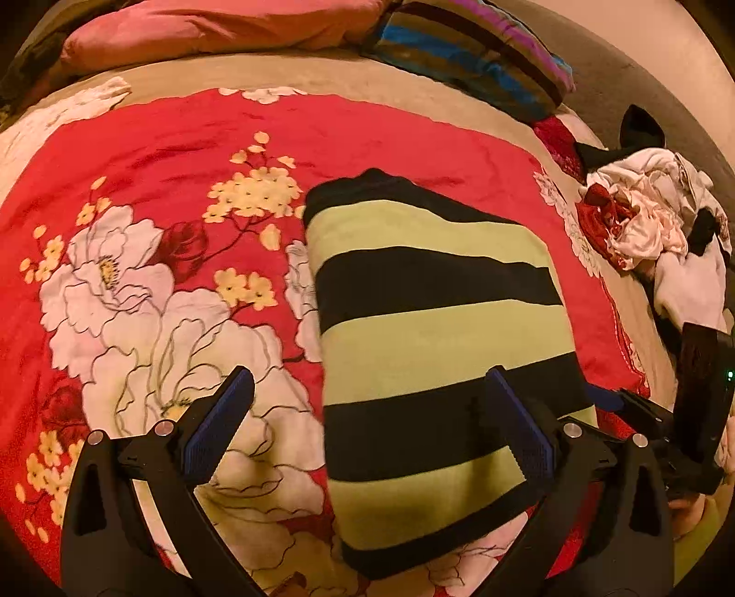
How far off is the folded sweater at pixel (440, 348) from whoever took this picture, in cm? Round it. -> 13 cm.
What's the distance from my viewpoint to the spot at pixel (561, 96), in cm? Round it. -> 58 cm.
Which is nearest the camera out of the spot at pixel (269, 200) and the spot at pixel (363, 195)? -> The spot at pixel (363, 195).
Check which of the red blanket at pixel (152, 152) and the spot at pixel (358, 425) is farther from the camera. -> The red blanket at pixel (152, 152).
